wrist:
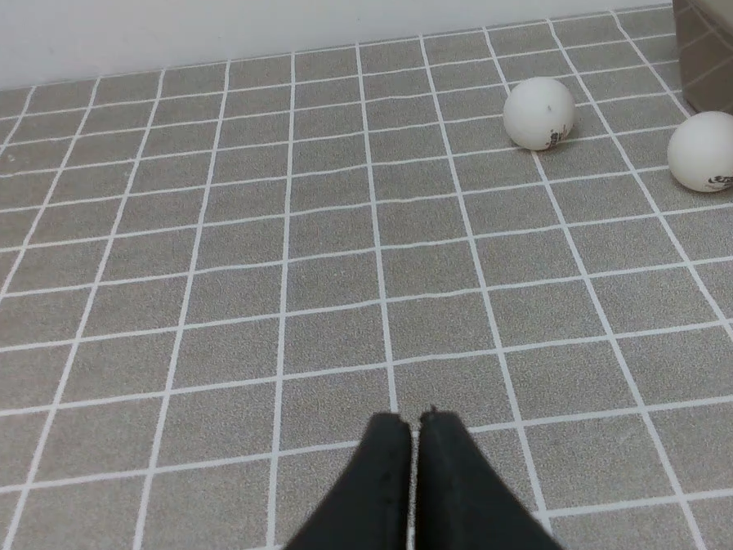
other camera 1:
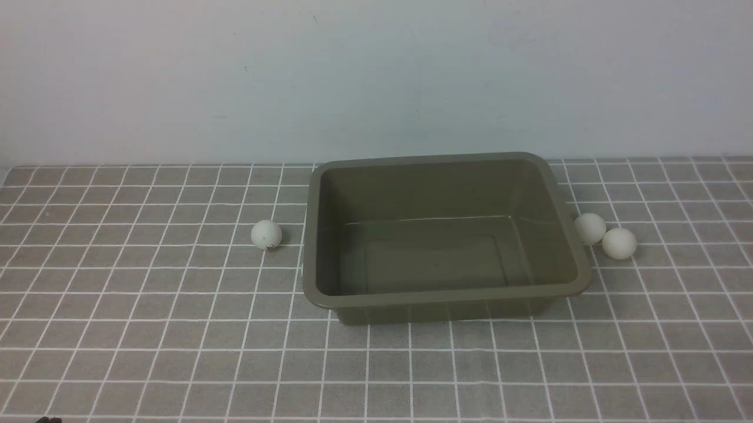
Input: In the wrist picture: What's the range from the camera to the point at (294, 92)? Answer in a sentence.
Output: The distance between the lens and the point at (294, 92) is 508 millimeters.
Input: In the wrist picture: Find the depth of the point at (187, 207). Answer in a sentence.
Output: The point at (187, 207) lies at roughly 416 millimeters from the camera.
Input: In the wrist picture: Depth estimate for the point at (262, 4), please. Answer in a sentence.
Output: The point at (262, 4) lies at roughly 549 millimeters from the camera.
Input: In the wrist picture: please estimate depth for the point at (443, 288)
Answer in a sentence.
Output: The z-distance from the camera to the point at (443, 288) is 343 millimeters.
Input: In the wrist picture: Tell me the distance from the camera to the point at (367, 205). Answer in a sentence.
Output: In camera coordinates, the point at (367, 205) has a depth of 400 millimeters.
